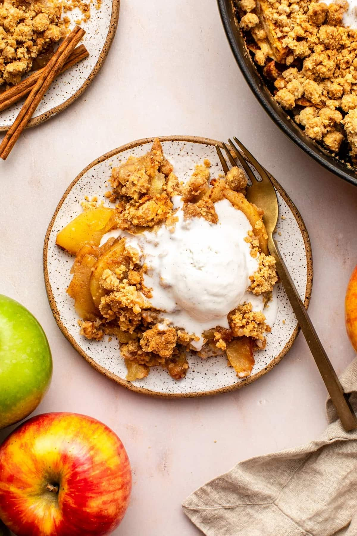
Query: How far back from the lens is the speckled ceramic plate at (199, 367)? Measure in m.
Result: 0.547
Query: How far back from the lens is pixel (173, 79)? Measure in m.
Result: 0.560
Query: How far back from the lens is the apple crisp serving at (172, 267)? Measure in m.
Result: 0.518
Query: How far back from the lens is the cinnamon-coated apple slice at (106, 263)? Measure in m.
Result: 0.522
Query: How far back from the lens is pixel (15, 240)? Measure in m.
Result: 0.560
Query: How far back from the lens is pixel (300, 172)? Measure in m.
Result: 0.558
